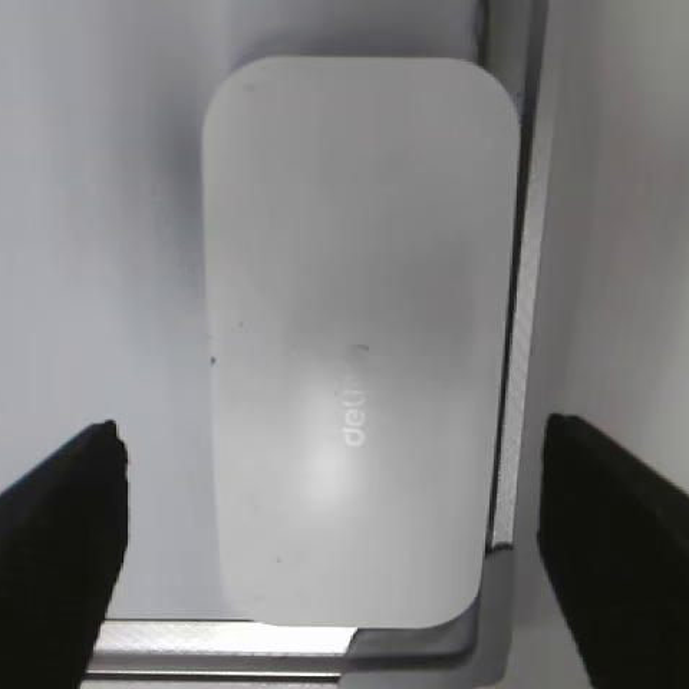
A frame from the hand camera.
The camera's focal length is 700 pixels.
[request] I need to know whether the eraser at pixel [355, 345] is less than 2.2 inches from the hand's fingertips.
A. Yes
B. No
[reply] A
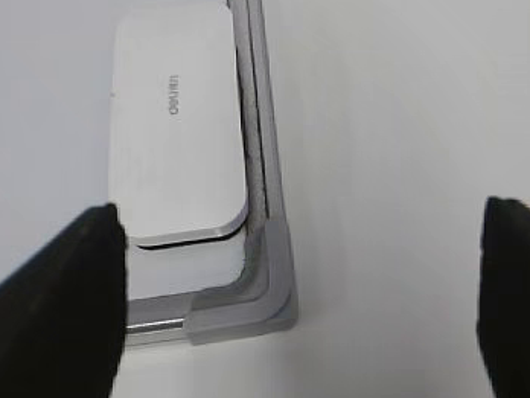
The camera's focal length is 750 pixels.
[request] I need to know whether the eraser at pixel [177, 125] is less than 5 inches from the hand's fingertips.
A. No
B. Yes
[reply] A
